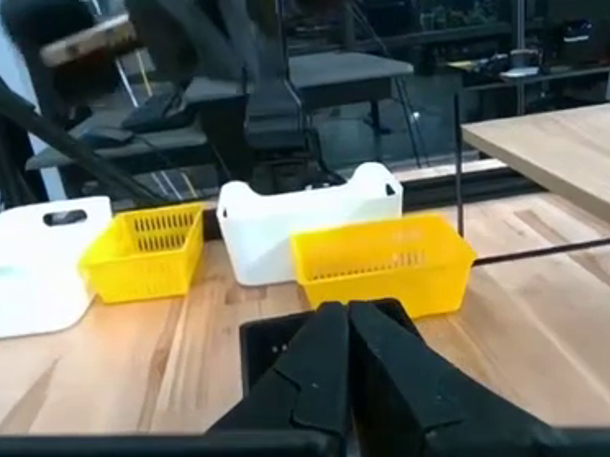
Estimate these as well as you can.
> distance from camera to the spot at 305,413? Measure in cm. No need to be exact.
6
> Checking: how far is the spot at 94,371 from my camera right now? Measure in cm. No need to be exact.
46
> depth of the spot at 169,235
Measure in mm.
684
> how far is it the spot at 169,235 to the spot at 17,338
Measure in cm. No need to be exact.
22
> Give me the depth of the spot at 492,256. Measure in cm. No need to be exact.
57
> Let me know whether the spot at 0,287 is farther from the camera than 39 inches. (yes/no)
no
